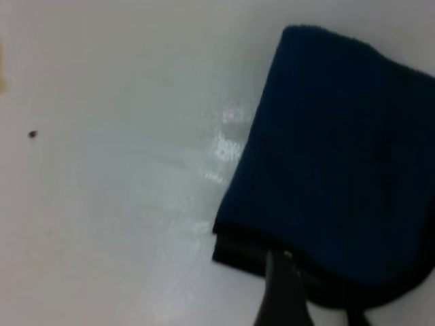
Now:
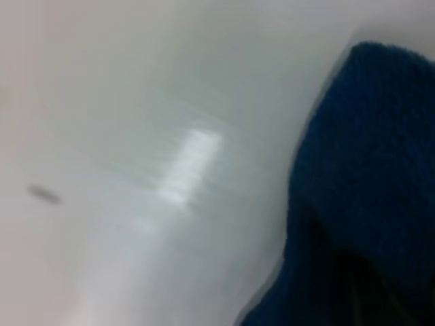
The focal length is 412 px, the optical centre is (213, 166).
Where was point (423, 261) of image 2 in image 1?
on the gripper
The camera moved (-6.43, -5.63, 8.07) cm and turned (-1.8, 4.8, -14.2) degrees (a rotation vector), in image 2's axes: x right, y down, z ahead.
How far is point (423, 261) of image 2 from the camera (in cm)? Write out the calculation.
Same point in image 1: it moves with the camera, so can't triangulate
Depth by eye: about 11.3 cm
